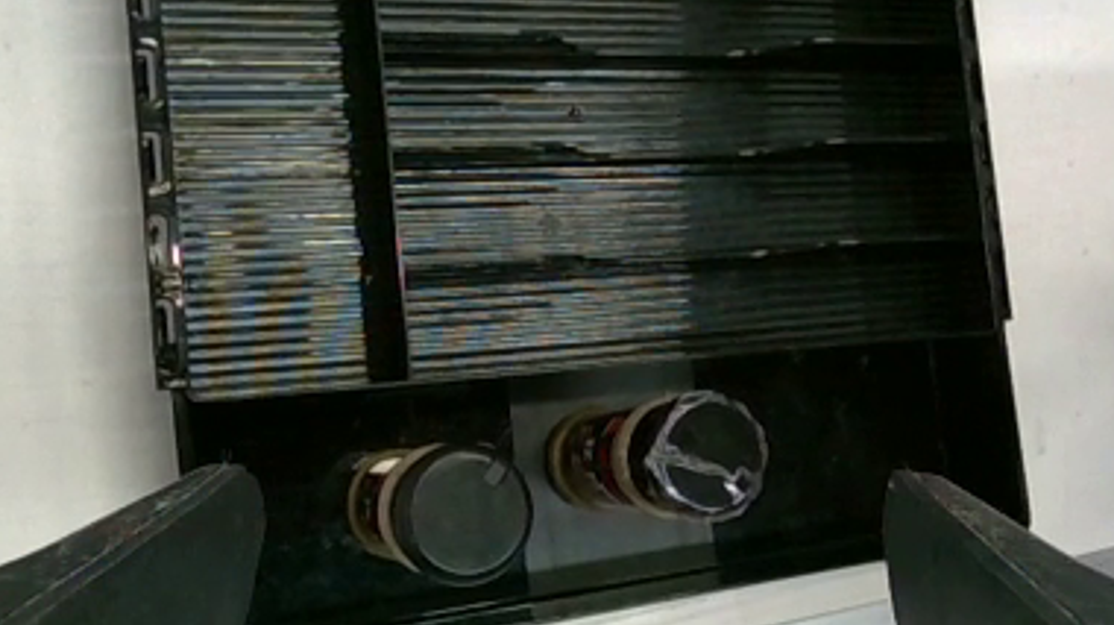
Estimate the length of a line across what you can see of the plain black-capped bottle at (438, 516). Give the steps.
Real size ≈ 3.9 cm
Edges: (438, 444), (438, 582)
Size in pixels = 582 − 444 = 138 px
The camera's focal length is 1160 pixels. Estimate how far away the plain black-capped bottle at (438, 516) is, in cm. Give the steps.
Depth = focal length × real size ÷ size in pixels = 1160 × 3.9 ÷ 138 = 32.8 cm
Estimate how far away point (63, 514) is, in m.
0.391
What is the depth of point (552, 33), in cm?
45.7
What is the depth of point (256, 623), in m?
0.408
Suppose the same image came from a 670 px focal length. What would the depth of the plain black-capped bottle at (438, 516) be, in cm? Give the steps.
Depth = focal length × real size ÷ size in pixels = 670 × 3.9 ÷ 138 = 18.9 cm
